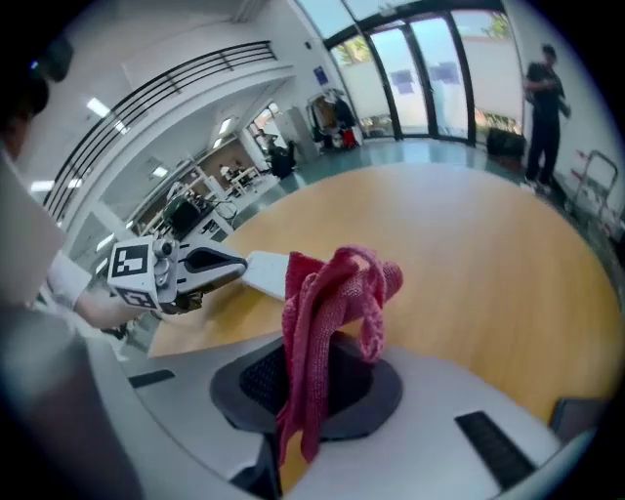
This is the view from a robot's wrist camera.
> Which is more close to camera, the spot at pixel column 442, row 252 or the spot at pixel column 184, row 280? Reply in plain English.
The spot at pixel column 442, row 252 is closer.
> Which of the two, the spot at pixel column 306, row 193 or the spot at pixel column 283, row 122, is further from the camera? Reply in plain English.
The spot at pixel column 283, row 122 is more distant.
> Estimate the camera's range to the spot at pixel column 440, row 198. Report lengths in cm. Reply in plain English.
Close to 19.4 cm.
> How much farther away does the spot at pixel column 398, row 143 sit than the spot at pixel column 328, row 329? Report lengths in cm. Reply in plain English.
236.4 cm behind.
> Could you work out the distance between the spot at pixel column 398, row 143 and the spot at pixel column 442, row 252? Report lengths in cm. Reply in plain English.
My estimate is 379.3 cm.
